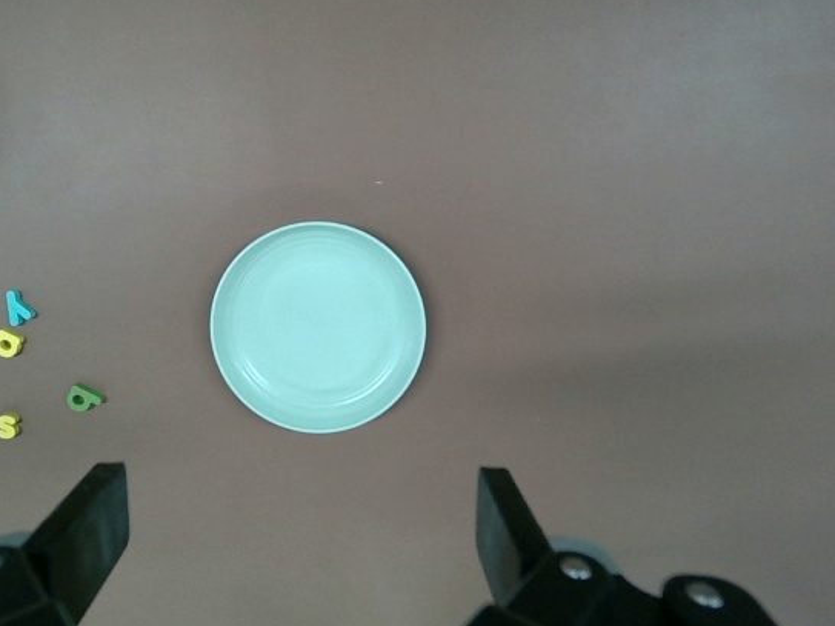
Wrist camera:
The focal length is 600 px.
Q: how much further forward from fingertips to the round pale mint-green plate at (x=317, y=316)
In centimeters, please.
A: The gripper's remaining advance to be level with the round pale mint-green plate is 40.2 centimetres.
Q: hand lined up w/ the round pale mint-green plate to within 2 centimetres? (Y/N)
A: N
